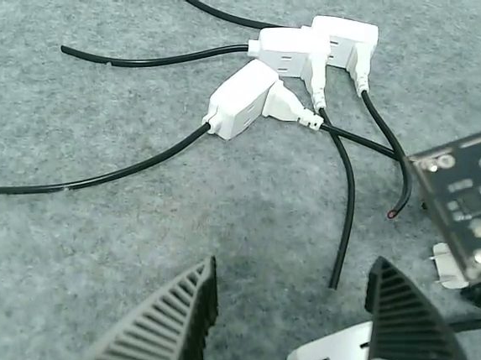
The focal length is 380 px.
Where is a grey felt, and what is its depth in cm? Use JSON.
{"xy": [255, 200], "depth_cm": 21.6}
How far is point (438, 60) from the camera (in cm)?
32.4
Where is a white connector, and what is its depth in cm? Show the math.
Position in the image: (237, 102)
Edge pixels: (208, 132), (272, 68)
Size in pixels = sqrt((272 - 208)^2 + (132 - 68)^2) = 91 px
Physical size ≈ 5.7 cm
Distance from the camera = focal length * physical size / size in pixels = 380 * 5.7 / 91 = 23.8 cm
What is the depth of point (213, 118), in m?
0.22
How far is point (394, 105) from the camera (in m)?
0.28
